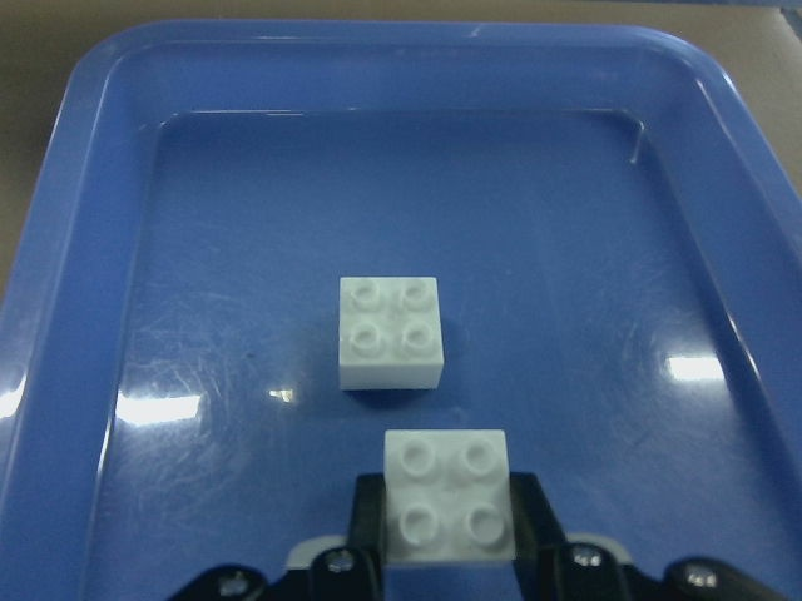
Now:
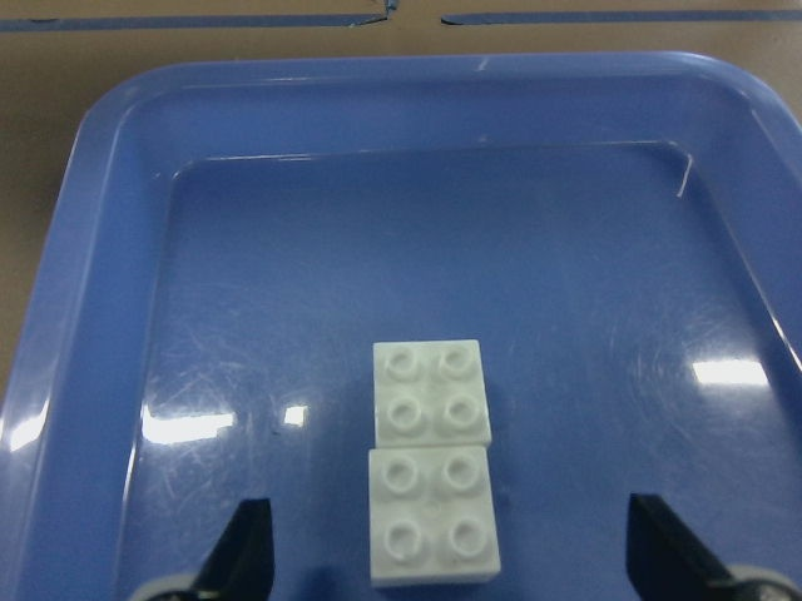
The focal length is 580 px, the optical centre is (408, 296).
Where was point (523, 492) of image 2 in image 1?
[472, 414]
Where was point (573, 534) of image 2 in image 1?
[515, 449]
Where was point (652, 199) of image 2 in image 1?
[606, 163]
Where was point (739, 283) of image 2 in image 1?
[681, 239]
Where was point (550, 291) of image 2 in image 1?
[507, 241]
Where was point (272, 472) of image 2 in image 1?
[246, 392]
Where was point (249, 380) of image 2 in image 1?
[227, 311]
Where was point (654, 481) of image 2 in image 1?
[590, 407]
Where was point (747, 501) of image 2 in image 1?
[672, 426]
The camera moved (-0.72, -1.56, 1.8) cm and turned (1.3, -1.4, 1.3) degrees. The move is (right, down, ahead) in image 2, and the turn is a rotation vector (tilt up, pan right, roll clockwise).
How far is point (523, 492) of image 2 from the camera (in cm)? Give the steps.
Match in image 1: (472, 414)
Lens distortion: small
With the camera's turn undone = (472, 414) rotated by (-1.3, 1.4, -1.3) degrees = (490, 426)
Shift in y = 426 − 492 = -66 px
Pixels from centre = 426 − 296 = 130 px
Depth = (focal length × move down − pixels from centre × move ahead) ÷ shift = (580 × (-1.56) − 130 × 1.8) ÷ (-66) = (-904.8 − 234) ÷ (-66) = -1138.8 ÷ (-66) = 17.3 cm
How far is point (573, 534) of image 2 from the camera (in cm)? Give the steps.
Match in image 1: (515, 449)
Lens distortion: small
With the camera's turn undone = (515, 449) rotated by (-1.3, 1.4, -1.3) degrees = (534, 461)
Shift in y = 461 − 534 = -73 px
Pixels from centre = 461 − 296 = 165 px
Depth = (focal length × move down − pixels from centre × move ahead) ÷ shift = (580 × (-1.56) − 165 × 1.8) ÷ (-73) = (-904.8 − 297) ÷ (-73) = -1201.8 ÷ (-73) = 16.5 cm
